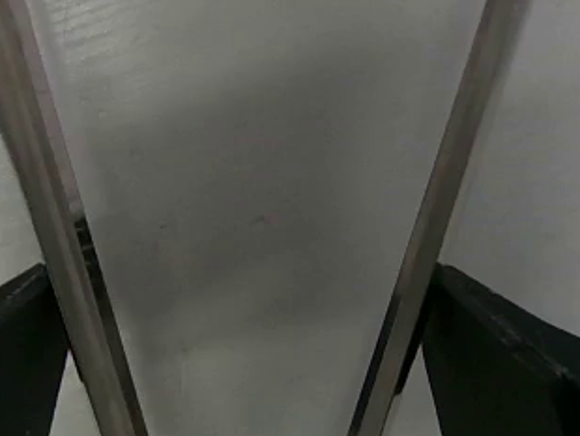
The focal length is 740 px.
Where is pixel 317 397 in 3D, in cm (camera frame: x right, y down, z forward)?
(0.6, 4.2, 17.5)

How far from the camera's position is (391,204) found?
0.16 metres

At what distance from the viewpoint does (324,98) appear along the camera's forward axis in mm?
154

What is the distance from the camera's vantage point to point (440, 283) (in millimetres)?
137

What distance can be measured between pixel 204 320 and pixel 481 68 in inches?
3.19

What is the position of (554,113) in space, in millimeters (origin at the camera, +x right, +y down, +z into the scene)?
(57, -23, 163)

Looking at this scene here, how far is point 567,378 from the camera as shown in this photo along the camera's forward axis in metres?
0.09

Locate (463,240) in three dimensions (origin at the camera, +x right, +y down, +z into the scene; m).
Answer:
(0.038, 0.005, 0.168)

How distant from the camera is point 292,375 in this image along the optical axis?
17.2 centimetres

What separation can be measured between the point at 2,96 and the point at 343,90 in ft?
0.23

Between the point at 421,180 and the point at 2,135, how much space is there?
8.9 cm

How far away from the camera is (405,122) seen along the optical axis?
6.22 inches

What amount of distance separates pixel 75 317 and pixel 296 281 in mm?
49

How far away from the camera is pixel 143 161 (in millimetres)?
152

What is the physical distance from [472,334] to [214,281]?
0.209ft

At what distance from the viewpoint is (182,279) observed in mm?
161

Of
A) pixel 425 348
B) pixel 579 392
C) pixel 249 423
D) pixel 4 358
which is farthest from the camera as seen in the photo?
pixel 249 423

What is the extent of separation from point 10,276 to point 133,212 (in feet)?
0.10

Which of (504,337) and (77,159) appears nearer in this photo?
(504,337)

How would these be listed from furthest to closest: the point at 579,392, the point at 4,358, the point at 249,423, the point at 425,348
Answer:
the point at 249,423 → the point at 425,348 → the point at 4,358 → the point at 579,392

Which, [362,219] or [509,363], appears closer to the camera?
[509,363]

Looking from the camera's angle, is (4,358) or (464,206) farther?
(464,206)

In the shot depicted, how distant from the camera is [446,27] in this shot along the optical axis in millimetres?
153
